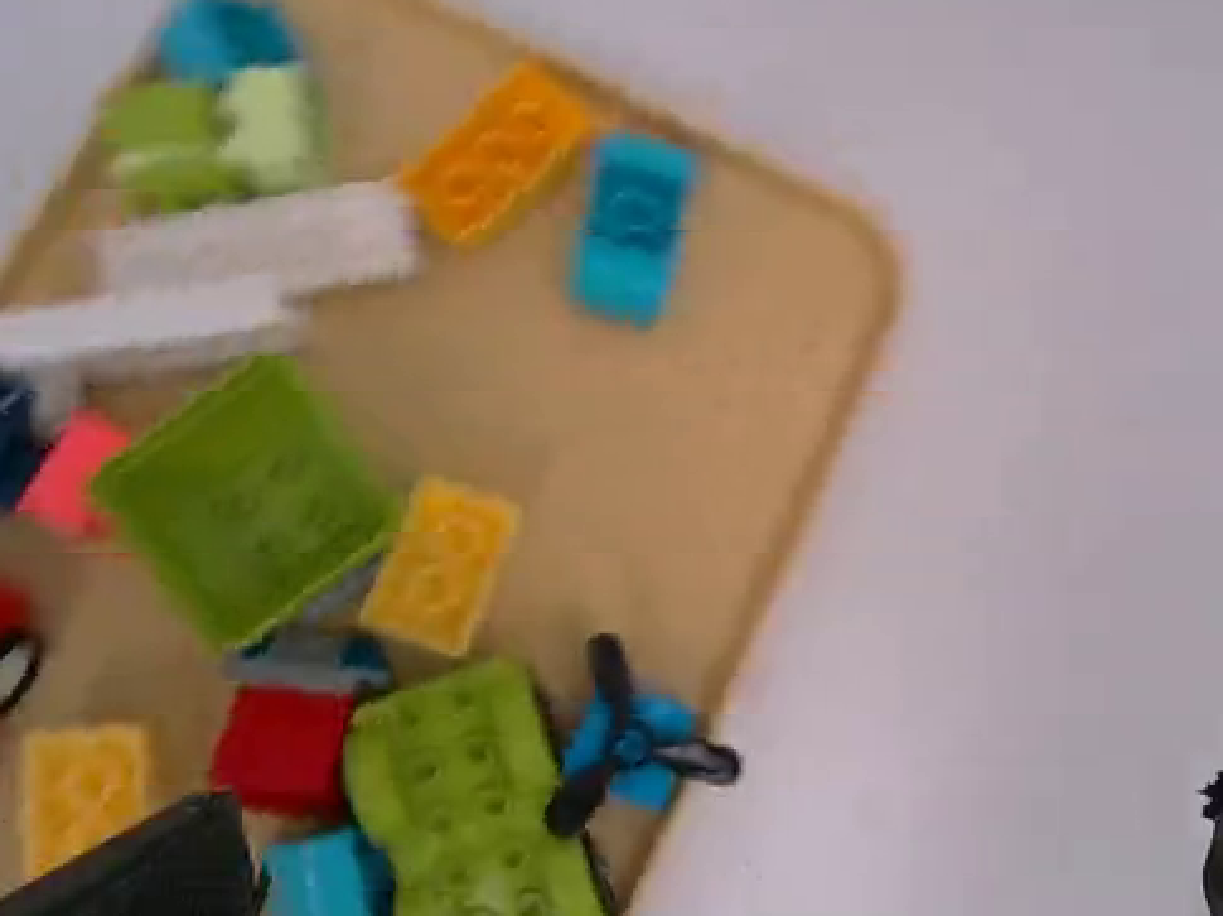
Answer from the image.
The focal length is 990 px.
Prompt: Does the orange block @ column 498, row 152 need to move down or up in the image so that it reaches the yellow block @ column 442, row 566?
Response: down

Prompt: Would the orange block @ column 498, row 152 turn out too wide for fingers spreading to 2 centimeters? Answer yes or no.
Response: Yes.

